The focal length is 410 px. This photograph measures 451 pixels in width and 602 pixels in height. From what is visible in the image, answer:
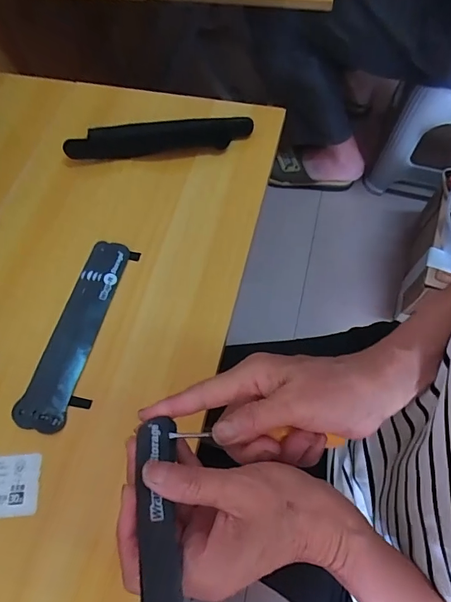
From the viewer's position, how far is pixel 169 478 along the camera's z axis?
0.710ft

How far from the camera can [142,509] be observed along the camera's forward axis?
20.9cm

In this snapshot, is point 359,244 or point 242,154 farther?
point 359,244

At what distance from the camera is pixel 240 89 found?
1.171 metres

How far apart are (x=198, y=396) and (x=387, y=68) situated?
2.708ft

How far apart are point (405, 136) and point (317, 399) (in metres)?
0.866

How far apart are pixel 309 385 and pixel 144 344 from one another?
22.8 cm

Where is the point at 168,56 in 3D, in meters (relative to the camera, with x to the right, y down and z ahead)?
(-0.144, -0.617, 1.029)

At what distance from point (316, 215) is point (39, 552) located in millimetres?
926

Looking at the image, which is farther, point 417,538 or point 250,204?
point 250,204

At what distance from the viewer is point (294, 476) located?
0.733 feet

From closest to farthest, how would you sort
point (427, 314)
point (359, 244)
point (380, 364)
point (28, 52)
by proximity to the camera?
point (380, 364) → point (427, 314) → point (28, 52) → point (359, 244)

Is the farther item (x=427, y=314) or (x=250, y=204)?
(x=250, y=204)

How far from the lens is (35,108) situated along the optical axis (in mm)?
609

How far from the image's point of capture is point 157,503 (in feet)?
0.701

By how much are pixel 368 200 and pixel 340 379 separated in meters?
0.937

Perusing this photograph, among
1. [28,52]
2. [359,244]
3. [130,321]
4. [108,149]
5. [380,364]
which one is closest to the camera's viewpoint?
[380,364]

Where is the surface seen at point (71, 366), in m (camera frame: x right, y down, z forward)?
(-0.148, 0.062, 0.392)

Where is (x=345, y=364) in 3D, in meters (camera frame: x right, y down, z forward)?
(0.072, 0.039, 0.246)

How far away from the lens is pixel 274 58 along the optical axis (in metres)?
0.824

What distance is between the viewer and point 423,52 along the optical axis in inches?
29.39

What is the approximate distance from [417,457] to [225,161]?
391mm

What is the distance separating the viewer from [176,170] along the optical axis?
502mm
